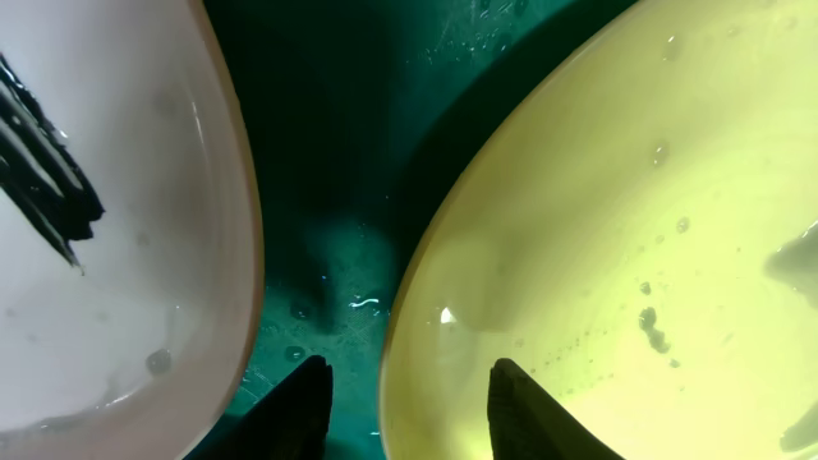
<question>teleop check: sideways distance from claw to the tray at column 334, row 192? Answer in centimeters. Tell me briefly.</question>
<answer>It's 1.5cm left.</answer>
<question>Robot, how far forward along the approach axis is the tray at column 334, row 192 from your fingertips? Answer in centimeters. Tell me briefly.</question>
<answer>The tray at column 334, row 192: 1.1cm.</answer>
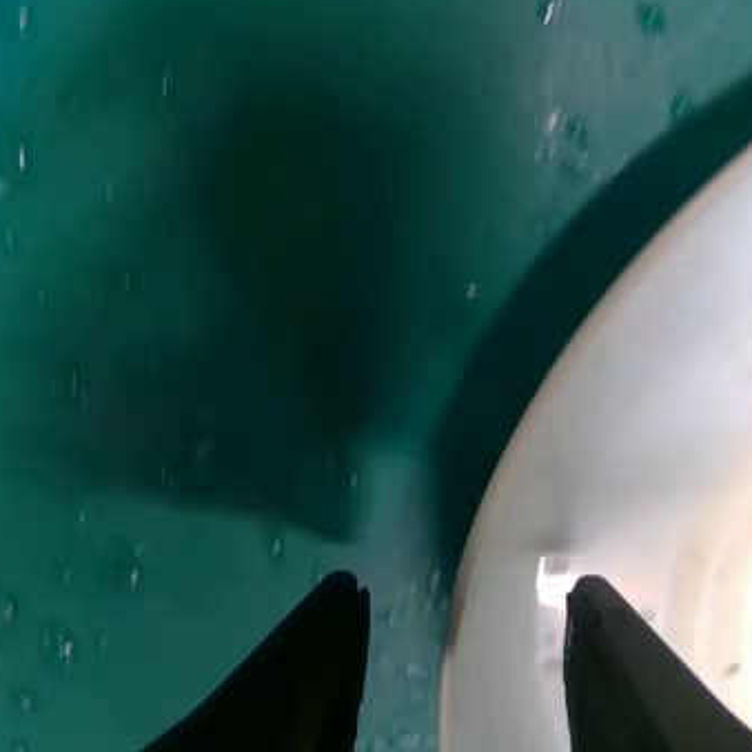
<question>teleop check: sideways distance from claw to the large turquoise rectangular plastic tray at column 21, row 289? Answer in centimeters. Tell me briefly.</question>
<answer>It's 5.8cm left.</answer>
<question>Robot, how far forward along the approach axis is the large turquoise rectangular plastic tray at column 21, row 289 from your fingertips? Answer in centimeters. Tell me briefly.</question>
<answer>The large turquoise rectangular plastic tray at column 21, row 289: 1.7cm.</answer>
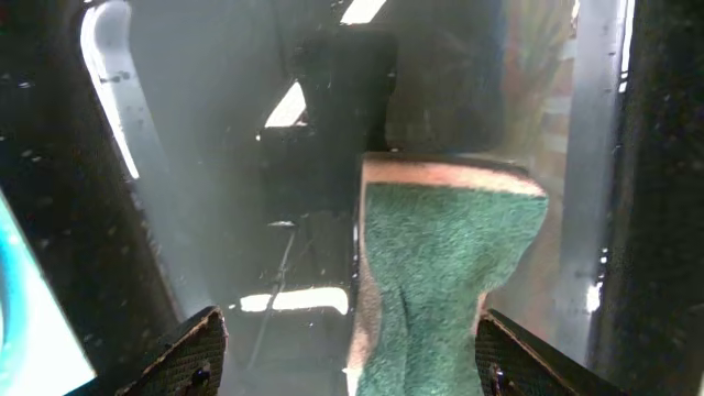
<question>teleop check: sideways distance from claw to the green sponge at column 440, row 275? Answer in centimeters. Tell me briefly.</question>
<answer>It's 2.8cm right.</answer>
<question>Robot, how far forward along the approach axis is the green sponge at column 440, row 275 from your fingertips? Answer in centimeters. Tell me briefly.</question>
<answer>The green sponge at column 440, row 275: 1.7cm.</answer>
